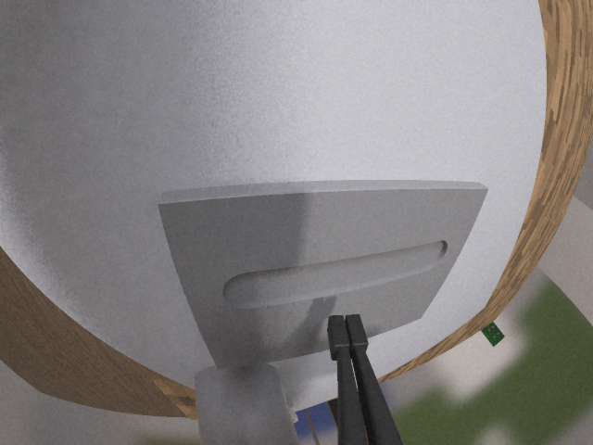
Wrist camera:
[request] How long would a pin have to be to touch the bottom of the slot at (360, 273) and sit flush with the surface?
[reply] 4 millimeters
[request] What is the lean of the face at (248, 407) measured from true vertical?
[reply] 0 degrees
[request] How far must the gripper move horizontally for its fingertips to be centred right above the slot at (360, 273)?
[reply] 22 millimeters
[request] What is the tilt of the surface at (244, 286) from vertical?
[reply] 90 degrees
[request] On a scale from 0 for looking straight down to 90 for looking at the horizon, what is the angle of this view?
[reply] 36 degrees
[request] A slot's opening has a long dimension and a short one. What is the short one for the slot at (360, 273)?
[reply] 27 millimeters
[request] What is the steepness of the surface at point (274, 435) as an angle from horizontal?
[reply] 90 degrees
